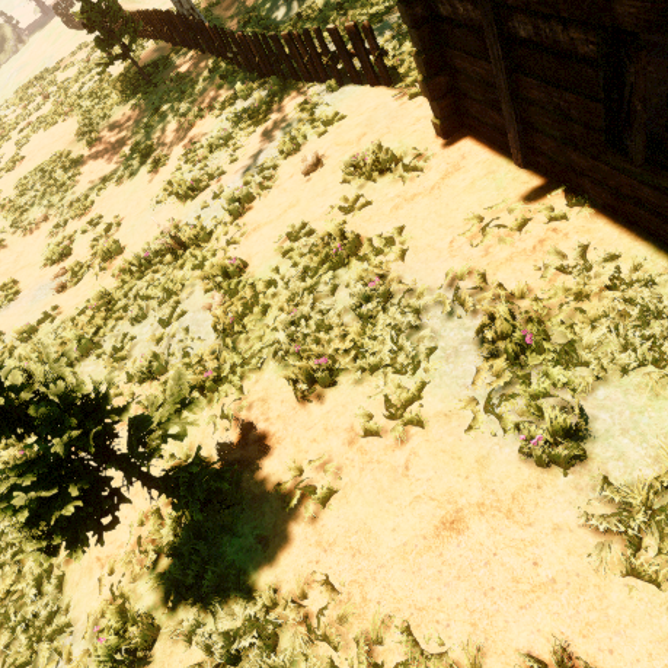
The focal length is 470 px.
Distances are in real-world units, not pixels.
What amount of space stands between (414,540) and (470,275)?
125 inches

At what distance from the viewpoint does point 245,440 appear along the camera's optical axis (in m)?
6.06

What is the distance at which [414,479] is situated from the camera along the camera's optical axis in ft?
15.7

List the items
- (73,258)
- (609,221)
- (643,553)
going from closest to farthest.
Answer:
(643,553) → (609,221) → (73,258)

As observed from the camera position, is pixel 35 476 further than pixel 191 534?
No

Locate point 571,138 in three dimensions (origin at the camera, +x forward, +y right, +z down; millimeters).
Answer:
(5281, 2657, -2200)

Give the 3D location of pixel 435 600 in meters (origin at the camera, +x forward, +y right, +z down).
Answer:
(4.13, 0.87, 2.29)

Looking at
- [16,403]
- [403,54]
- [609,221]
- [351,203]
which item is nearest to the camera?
[16,403]

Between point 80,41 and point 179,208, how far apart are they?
31.2 m

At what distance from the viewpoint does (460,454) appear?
4727 mm

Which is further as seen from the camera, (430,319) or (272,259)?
(272,259)

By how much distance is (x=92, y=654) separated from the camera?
4.97m

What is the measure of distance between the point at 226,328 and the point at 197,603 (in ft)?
12.5

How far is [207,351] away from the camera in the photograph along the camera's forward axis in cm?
730

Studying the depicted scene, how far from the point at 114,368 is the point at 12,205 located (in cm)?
1083

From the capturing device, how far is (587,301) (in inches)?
198

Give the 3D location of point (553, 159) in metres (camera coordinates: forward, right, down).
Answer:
(5.91, 2.75, -2.20)

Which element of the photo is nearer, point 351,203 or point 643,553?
point 643,553

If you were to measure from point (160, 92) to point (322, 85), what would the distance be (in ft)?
24.4

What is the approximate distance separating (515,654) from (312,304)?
457 centimetres

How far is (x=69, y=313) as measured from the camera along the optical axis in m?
10.2

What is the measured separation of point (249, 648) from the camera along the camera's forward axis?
4.59 m

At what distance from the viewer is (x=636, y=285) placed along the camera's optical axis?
477 centimetres
